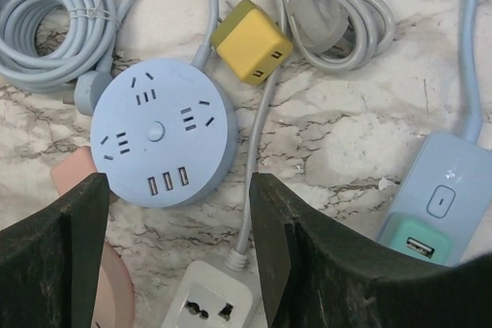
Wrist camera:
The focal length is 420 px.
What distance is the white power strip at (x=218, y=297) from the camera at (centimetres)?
I'd estimate 27 centimetres.
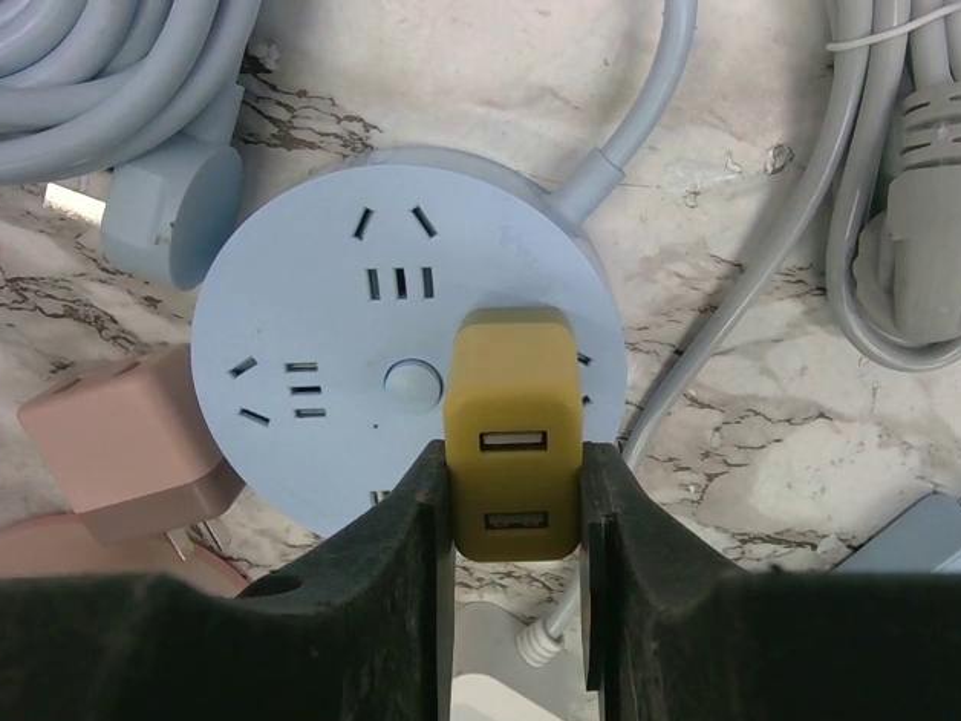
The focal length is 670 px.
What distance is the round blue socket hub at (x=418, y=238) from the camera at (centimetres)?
I'd estimate 15 centimetres.
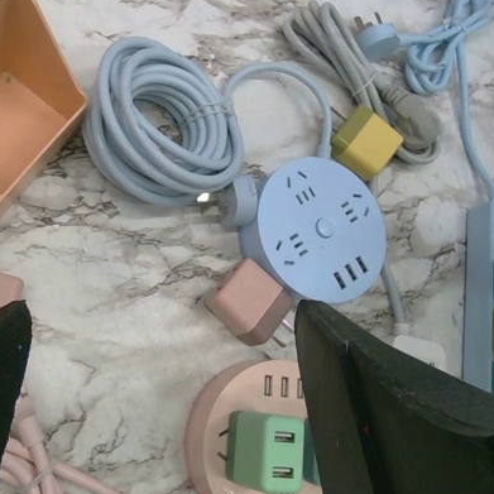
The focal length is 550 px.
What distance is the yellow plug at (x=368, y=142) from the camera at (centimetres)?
I'd estimate 42 centimetres.
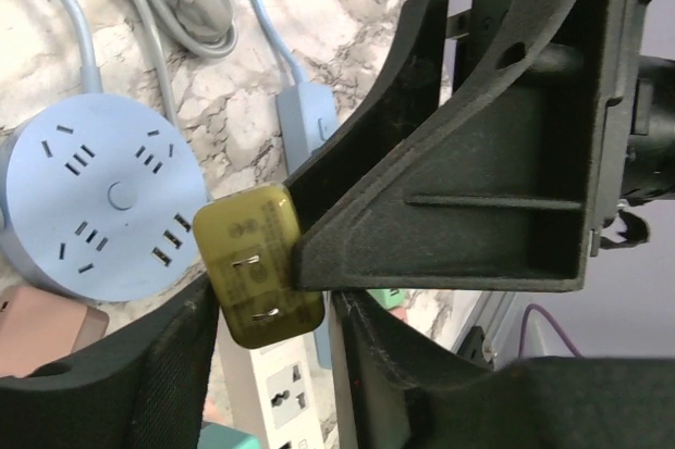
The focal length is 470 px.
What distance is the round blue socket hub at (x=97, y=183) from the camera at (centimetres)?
I'd estimate 23 centimetres.
